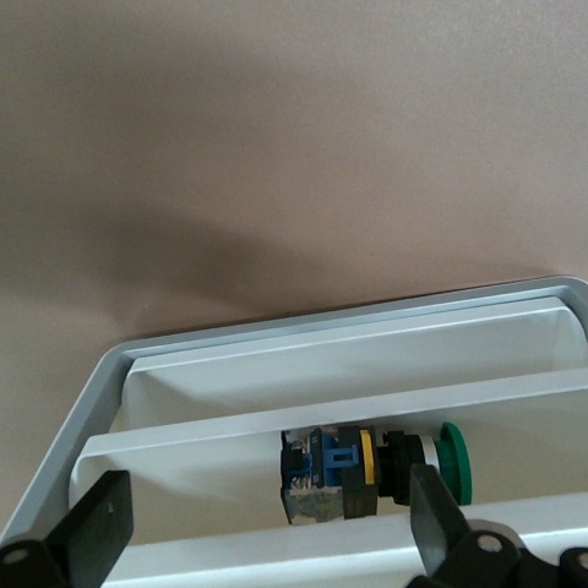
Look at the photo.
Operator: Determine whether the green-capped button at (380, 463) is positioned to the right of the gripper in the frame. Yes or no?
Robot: yes
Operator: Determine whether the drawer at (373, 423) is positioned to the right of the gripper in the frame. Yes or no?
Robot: yes
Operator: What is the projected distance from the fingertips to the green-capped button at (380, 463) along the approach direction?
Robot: 3.1 cm
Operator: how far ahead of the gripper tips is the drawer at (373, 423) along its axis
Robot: 4.2 cm
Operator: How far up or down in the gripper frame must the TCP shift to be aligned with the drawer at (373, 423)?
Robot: up: 0.5 cm
